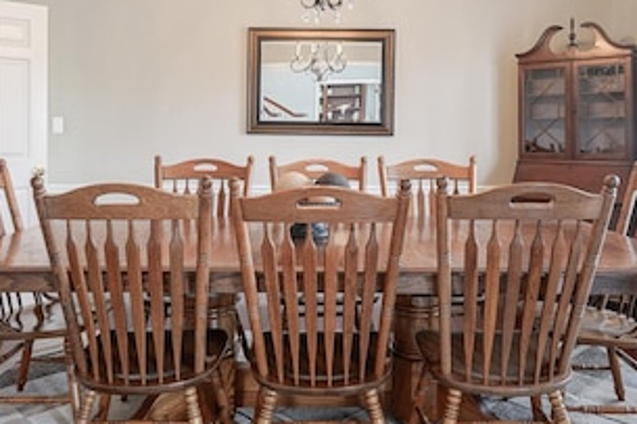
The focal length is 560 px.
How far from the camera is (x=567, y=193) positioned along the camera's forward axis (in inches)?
57.7

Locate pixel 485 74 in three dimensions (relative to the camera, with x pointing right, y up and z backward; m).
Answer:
(1.24, 1.04, -4.12)

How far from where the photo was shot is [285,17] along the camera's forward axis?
4.08 m

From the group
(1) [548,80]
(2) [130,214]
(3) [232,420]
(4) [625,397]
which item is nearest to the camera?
(2) [130,214]

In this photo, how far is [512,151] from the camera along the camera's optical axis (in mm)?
4203

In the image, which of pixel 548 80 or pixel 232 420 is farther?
pixel 548 80

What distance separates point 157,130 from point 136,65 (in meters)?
0.51

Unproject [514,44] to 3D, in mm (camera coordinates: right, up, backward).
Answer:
(1449, 1255, -4093)

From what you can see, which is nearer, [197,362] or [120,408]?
[197,362]

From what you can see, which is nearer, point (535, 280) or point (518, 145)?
point (535, 280)

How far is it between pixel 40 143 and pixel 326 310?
3.24 meters

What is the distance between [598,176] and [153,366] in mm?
3117

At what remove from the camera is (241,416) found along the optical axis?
2.29 metres

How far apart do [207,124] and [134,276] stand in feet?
9.18

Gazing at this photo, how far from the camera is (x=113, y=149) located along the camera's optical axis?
4.20 metres

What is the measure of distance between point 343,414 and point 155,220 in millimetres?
1272

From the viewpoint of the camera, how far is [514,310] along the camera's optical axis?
1581mm

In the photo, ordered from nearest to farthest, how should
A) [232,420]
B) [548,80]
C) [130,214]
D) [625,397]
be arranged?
[130,214] < [232,420] < [625,397] < [548,80]

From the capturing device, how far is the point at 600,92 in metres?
3.65

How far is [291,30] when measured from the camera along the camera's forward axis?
4.07 m

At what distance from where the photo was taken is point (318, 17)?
13.4 feet

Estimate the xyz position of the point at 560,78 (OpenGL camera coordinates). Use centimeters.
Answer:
(164, 93, -378)

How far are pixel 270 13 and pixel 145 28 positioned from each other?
3.11 ft
